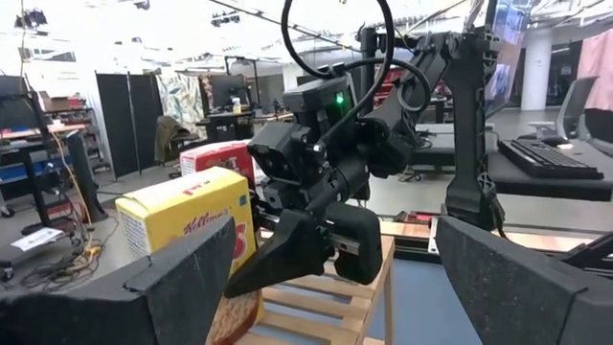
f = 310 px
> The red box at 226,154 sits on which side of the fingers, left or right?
My answer: left.
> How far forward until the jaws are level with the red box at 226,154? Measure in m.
Estimated 0.242 meters.
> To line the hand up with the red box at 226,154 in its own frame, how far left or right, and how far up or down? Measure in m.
It's 0.105 meters left and 0.043 meters down.
